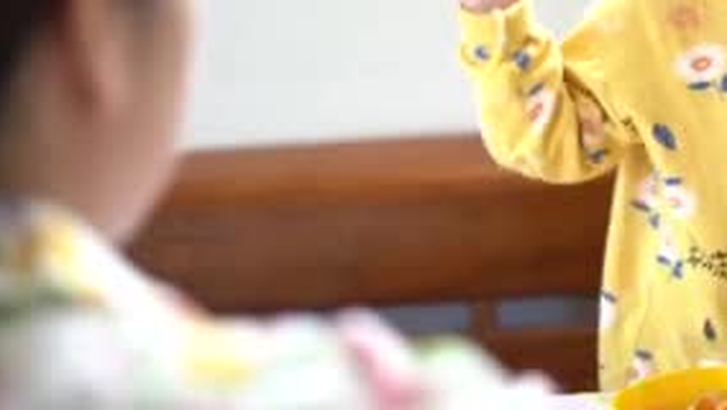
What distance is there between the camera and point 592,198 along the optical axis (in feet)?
5.39

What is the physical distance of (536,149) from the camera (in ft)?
4.02

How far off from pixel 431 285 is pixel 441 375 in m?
1.20

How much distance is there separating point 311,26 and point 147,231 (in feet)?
0.96

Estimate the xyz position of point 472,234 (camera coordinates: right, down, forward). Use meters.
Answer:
(0.12, 0.03, 1.68)

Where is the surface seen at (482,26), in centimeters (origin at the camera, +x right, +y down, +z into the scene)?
(9, -14, 117)

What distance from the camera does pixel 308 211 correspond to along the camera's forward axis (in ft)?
5.53

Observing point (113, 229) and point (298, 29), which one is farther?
point (298, 29)

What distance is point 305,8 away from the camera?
1726 millimetres

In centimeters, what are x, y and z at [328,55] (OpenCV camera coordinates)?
(-4, -17, 174)

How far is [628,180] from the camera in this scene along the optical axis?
1.31 metres

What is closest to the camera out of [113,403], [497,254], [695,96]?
[113,403]

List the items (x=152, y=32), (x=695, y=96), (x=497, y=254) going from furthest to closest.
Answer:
(x=497, y=254) → (x=695, y=96) → (x=152, y=32)

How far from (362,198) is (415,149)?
0.10 metres

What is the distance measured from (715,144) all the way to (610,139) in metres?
0.09

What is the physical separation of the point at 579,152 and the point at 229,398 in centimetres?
82

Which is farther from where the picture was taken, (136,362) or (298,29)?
(298,29)

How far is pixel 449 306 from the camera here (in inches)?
69.7

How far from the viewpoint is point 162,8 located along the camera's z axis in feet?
1.76

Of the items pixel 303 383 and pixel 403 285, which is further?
pixel 403 285

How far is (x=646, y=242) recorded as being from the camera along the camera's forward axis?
131 centimetres

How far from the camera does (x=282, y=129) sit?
5.85 ft

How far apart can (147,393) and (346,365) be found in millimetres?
65
